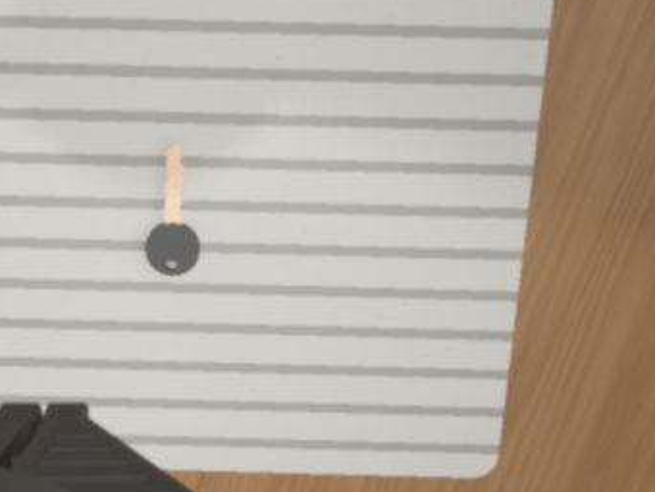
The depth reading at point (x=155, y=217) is 0.339 meters.
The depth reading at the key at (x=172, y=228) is 0.337 meters.
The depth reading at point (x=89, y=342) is 0.349 meters.
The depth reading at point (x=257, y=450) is 0.369 meters.
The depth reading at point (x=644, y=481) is 0.394 meters.
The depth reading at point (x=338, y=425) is 0.371 meters.
